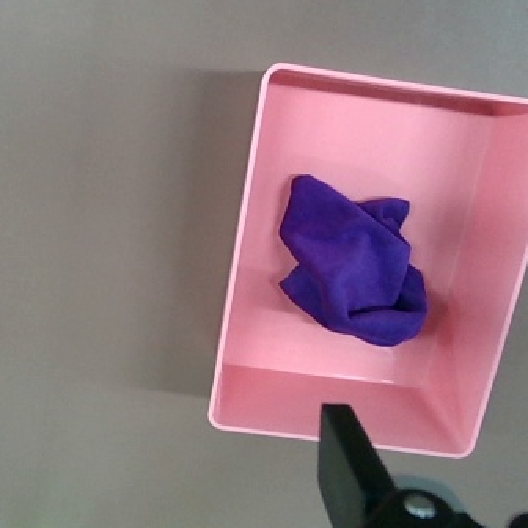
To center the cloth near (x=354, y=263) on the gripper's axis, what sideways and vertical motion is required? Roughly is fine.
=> 17 centimetres to the right, 5 centimetres down
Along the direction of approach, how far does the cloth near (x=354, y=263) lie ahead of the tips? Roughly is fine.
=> 39 centimetres
